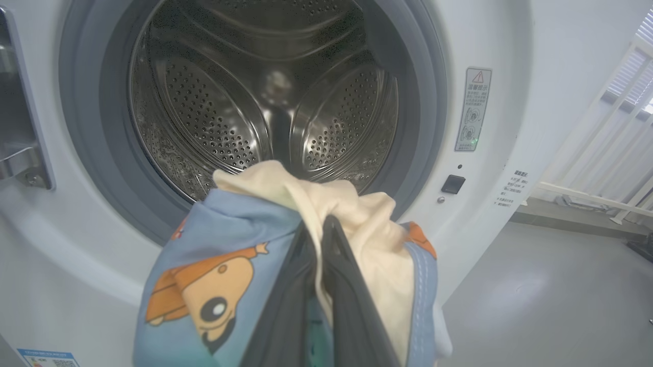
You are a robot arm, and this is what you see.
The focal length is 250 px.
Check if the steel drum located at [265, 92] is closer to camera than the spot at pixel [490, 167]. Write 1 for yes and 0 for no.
0
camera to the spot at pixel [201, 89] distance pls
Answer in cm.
52.0 centimetres.
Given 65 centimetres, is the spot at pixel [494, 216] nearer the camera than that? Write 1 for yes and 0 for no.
1
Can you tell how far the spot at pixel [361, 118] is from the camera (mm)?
591 millimetres.
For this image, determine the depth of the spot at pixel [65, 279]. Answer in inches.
10.4 inches.
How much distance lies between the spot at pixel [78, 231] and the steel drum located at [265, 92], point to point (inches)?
16.2 inches.
